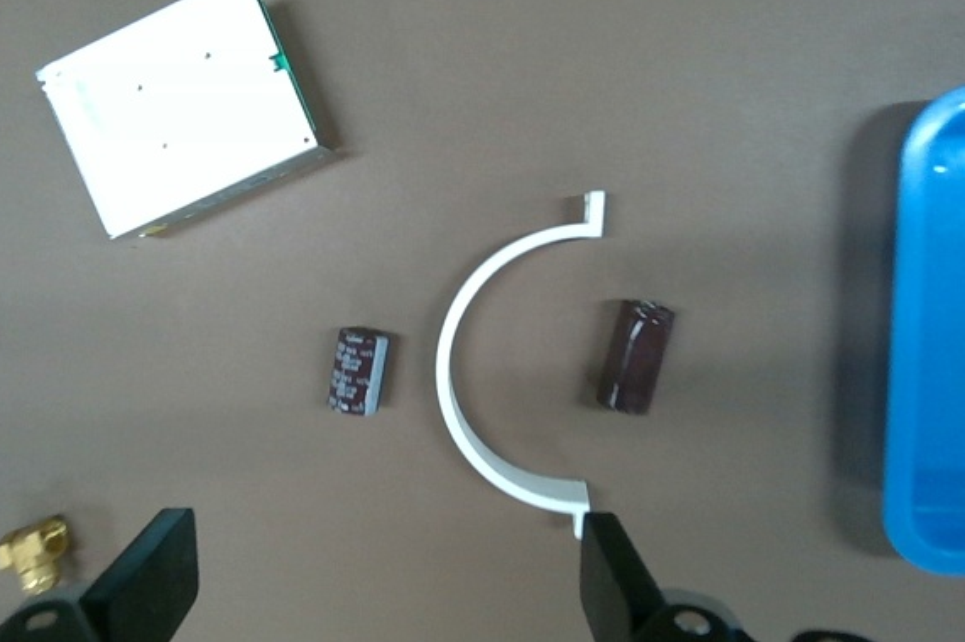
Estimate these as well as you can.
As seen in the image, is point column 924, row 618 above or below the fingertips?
In the image, point column 924, row 618 is below the fingertips.
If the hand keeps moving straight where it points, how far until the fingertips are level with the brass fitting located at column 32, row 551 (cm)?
Approx. 23.5 centimetres.
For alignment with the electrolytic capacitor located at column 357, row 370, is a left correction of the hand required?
yes
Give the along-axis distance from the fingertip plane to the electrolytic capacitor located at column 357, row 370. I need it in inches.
Something like 8.2 inches.
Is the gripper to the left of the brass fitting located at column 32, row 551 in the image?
no
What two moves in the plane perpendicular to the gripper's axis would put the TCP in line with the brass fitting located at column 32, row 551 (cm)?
Move 24.0 centimetres left and 11.8 centimetres down.
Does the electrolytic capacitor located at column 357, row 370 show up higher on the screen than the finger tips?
Yes.
